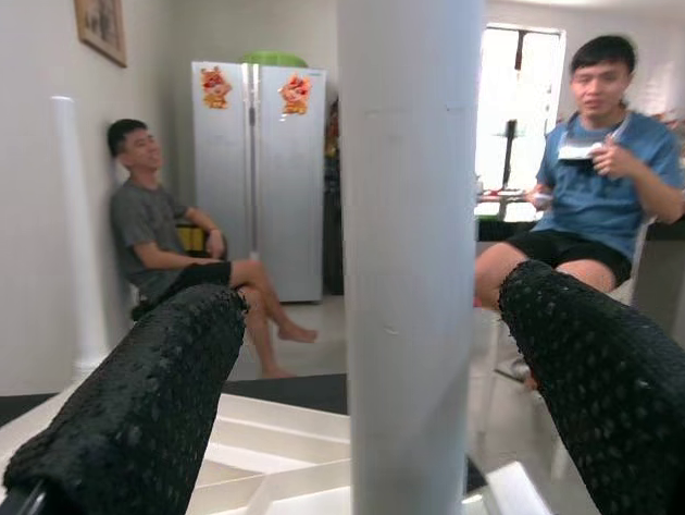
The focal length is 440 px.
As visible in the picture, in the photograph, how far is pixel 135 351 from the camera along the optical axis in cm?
6.8

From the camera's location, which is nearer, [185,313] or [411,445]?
[185,313]

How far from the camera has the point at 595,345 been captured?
7.2 centimetres

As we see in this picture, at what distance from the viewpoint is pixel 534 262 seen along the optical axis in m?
0.101

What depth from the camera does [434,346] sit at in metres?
0.101

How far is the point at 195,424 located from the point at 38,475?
0.024 m

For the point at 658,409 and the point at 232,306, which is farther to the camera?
the point at 232,306

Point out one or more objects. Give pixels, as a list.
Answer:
- upright white leg [414, 270]

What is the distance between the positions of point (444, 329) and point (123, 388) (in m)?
0.067

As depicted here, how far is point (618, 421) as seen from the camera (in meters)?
0.065

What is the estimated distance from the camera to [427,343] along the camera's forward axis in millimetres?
101

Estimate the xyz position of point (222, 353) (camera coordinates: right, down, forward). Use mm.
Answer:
(-24, 19, 88)

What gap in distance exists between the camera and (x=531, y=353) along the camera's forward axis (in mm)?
90

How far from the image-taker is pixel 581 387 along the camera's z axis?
74mm

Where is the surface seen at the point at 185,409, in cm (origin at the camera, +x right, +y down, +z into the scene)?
(-2.5, 2.4, 7.0)

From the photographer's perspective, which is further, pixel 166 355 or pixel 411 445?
pixel 411 445

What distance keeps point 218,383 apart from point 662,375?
2.86 inches

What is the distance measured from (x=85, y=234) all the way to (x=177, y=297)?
0.585 m
